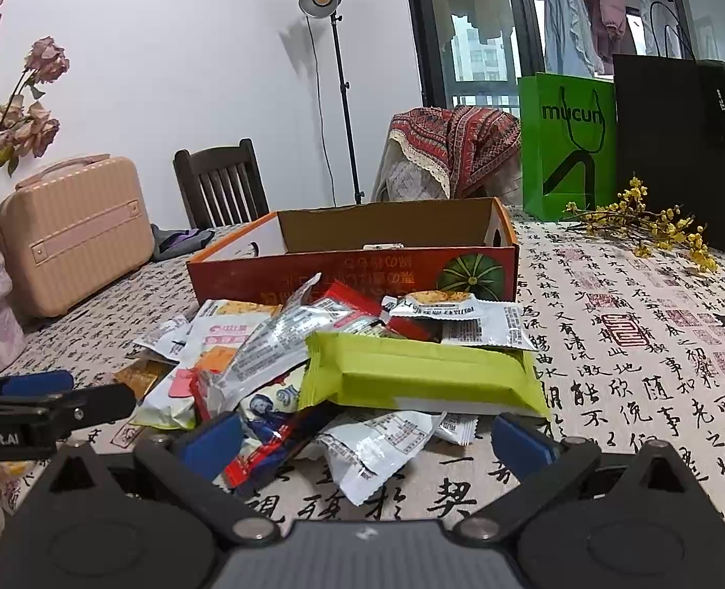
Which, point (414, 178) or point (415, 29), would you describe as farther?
point (415, 29)

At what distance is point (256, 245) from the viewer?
515mm

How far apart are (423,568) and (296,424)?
6.61 inches

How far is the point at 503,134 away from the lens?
1.124m

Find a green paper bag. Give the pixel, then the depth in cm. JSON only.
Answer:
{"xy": [566, 144], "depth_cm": 55.9}

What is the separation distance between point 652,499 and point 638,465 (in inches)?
0.54

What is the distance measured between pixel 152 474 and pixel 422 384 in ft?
0.489

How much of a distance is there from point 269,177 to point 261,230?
112.1 cm

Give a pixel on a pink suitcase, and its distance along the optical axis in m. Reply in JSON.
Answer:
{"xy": [73, 232], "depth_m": 0.518}

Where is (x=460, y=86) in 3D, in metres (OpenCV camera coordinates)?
(0.572, -1.243, 1.993)

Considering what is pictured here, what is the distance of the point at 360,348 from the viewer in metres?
0.206

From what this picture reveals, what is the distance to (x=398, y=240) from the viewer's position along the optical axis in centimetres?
54.4

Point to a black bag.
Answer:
(677,149)

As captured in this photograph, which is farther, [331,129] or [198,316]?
[331,129]

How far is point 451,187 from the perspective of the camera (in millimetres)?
1193

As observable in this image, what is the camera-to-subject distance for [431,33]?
1710mm

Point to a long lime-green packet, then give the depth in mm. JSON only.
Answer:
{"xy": [419, 373], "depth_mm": 197}

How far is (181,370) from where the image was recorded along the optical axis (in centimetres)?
26.6

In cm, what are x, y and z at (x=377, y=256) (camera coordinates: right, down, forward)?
(1.3, -3.2, 32.1)

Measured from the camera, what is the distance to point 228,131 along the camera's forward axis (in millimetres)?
1233

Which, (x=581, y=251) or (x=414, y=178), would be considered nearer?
(x=581, y=251)
